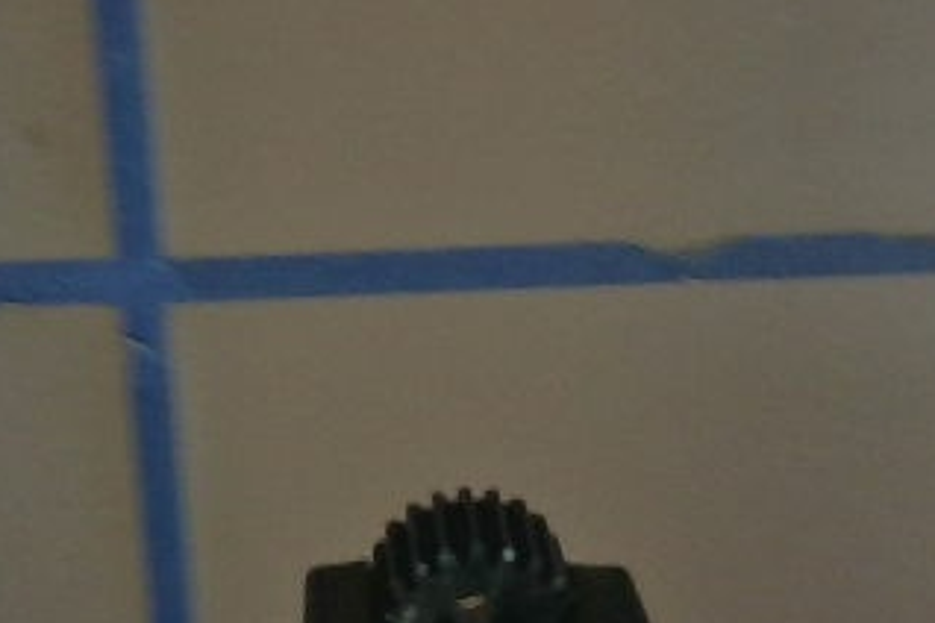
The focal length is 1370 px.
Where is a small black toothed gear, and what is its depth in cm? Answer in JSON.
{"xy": [468, 571], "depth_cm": 15.1}
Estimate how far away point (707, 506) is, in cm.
33.6
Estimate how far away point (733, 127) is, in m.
0.314
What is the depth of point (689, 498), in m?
0.335
